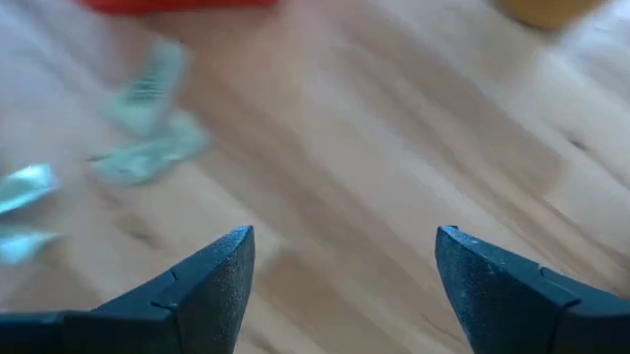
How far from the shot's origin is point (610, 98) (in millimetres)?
235

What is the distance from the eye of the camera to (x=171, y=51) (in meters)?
0.220

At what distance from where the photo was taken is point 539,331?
6.3 cm

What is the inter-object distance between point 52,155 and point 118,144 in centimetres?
4.0

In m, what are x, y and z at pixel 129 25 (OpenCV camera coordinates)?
(-0.122, -0.100, 0.222)

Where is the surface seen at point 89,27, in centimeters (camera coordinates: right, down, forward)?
(-14.7, -9.8, 22.0)

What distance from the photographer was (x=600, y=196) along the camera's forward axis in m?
0.225

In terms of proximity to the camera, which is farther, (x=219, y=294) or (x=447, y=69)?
(x=447, y=69)

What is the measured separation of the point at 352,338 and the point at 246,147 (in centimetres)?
13.4

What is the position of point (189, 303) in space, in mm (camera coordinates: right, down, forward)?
(-24, 24, 63)

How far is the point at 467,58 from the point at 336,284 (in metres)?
0.177

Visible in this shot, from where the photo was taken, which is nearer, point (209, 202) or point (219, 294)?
point (219, 294)

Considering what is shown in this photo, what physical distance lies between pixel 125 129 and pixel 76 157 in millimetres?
34

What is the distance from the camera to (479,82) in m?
0.231

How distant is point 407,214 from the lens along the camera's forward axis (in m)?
0.214

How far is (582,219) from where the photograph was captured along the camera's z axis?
0.222 meters

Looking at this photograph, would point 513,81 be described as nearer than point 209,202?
No

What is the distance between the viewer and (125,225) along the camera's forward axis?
20.3 cm

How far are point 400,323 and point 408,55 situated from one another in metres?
0.176

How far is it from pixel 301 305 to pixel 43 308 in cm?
14.8

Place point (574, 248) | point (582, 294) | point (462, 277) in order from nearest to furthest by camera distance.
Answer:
1. point (582, 294)
2. point (462, 277)
3. point (574, 248)

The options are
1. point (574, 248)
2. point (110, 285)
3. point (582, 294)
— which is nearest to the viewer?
point (582, 294)

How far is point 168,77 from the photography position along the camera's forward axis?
8.56 inches
